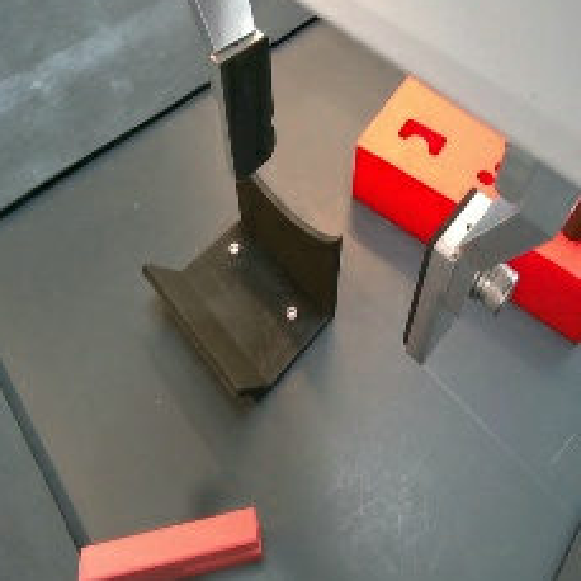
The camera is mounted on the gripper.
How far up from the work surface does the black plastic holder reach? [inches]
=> 2.4
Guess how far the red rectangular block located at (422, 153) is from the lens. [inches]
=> 14.2
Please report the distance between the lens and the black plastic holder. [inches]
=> 13.6
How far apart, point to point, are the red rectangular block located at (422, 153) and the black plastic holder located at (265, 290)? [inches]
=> 6.8
